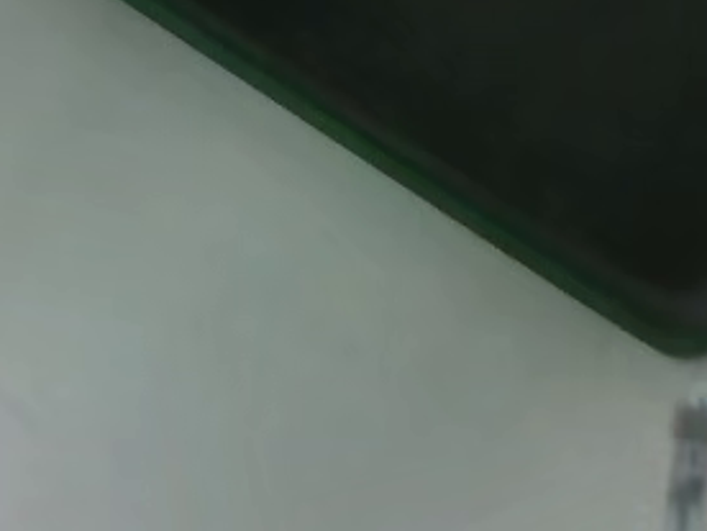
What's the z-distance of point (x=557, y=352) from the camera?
About 0.252 metres
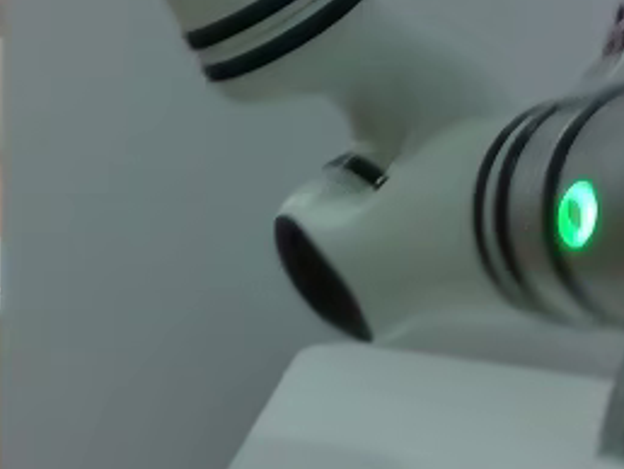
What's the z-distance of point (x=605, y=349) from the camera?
About 0.717 metres
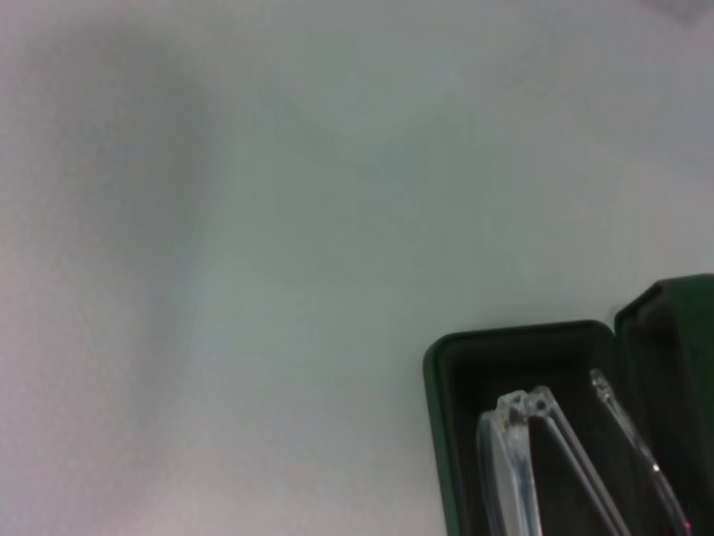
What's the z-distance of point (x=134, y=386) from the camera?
About 0.226 metres
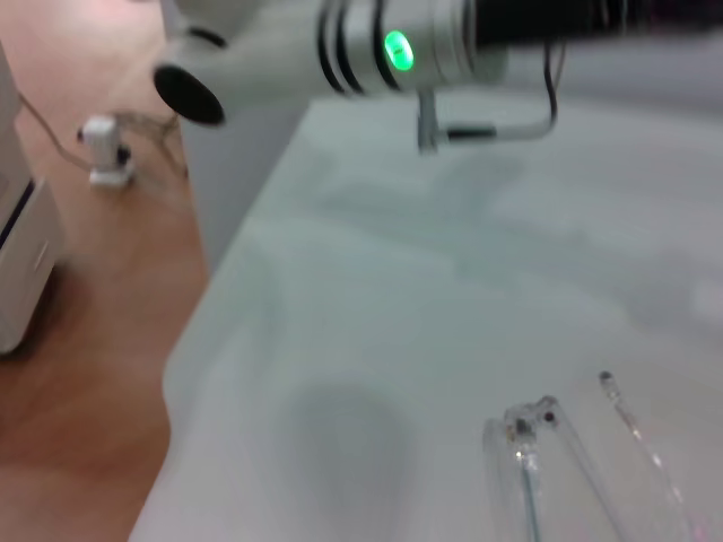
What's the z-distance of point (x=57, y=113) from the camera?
About 1.789 metres
